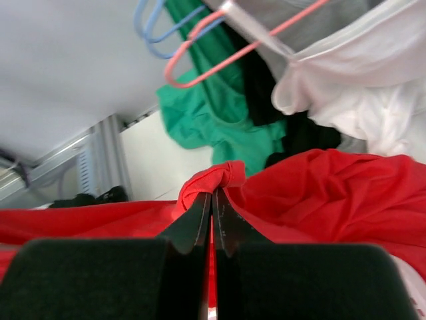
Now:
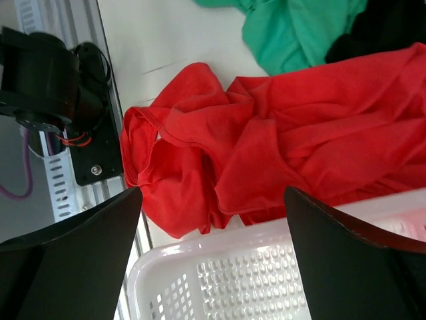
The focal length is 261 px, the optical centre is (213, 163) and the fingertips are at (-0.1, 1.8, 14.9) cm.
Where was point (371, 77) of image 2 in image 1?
[291, 171]
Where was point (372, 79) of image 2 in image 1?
[292, 172]
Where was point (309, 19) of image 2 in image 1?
[245, 149]
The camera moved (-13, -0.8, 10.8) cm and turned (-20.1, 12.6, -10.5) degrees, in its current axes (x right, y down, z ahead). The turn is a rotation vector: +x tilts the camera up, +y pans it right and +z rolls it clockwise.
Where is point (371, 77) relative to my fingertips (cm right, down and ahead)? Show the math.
Match in image 1: (291, 171)
Lens distortion: small
Without the rotation = (291, 171) rotated by (20.1, -12.6, 10.5) degrees = (239, 87)
Parallax in x = 239 − 371 = -132 px
Pixels from centre = 239 − 213 = 26 px
Depth = (focal length × move right − pixels from centre × move ahead) ÷ parallax = (261 × (-13) − 26 × 10.8) ÷ (-132) = (-3393 − 280.8) ÷ (-132) = -3673.8 ÷ (-132) = 27.8 cm
Right of the camera ≈ 17.1 cm
Down from the camera ≈ -9.3 cm
From the fingertips = (right, down, depth) − fingertips = (17.1, -9.3, 27.8) − (-0.1, 1.8, 14.9) = (17.2, -11.1, 12.9) cm
Is that point where the fingertips would close? no
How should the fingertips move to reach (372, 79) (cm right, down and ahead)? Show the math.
Match in image 1: (292, 172)
Lens distortion: small
Without the rotation = (292, 172) rotated by (20.1, -12.6, 10.5) degrees = (240, 89)
Parallax in x = 240 − 372 = -132 px
Pixels from centre = 240 − 213 = 27 px
Depth = (focal length × move right − pixels from centre × move ahead) ÷ parallax = (261 × (-13) − 27 × 10.8) ÷ (-132) = (-3393 − 291.6) ÷ (-132) = -3684.6 ÷ (-132) = 27.9 cm
Right of the camera ≈ 17.2 cm
Down from the camera ≈ -9.1 cm
From the fingertips = (right, down, depth) − fingertips = (17.2, -9.1, 27.9) − (-0.1, 1.8, 14.9) = (17.3, -10.9, 13.0) cm
Is that point where the fingertips would close? no
